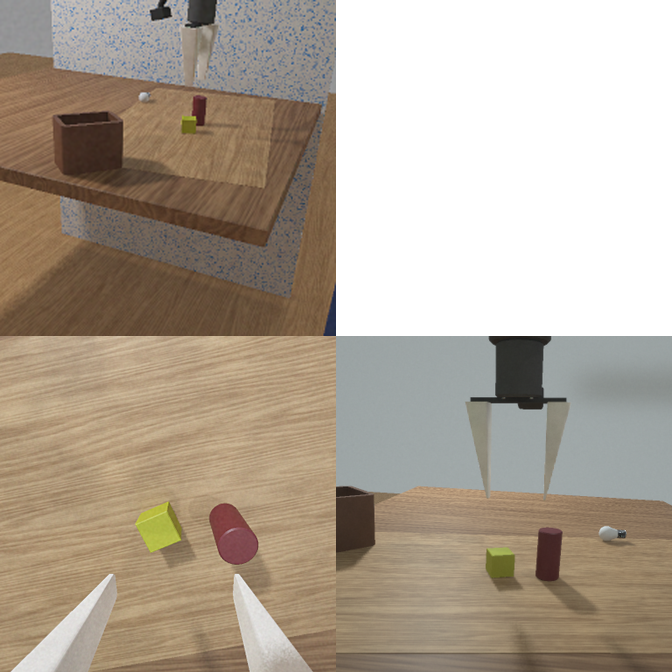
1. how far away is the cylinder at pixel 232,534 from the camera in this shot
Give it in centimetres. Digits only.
17.6
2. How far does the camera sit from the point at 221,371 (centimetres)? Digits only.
20.2
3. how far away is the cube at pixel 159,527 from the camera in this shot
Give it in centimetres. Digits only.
21.6
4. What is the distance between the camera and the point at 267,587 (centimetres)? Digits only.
26.4
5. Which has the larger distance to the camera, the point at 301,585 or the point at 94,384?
point at 301,585
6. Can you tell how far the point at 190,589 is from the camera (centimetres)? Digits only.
27.1
